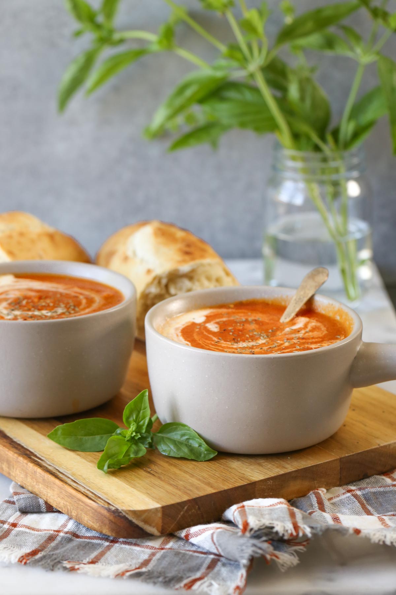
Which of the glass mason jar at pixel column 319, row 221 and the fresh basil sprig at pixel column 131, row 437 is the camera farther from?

The glass mason jar is farther.

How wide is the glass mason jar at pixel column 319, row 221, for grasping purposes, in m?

That'd be about 0.085 m.

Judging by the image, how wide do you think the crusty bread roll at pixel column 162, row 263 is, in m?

Approximately 0.085 m.

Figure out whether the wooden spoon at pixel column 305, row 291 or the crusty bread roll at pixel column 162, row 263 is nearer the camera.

the wooden spoon

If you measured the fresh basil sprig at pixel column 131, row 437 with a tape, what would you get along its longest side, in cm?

Maybe 9.3 cm.

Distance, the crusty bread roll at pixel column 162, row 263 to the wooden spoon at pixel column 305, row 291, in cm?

Somewhere around 14.8 cm.

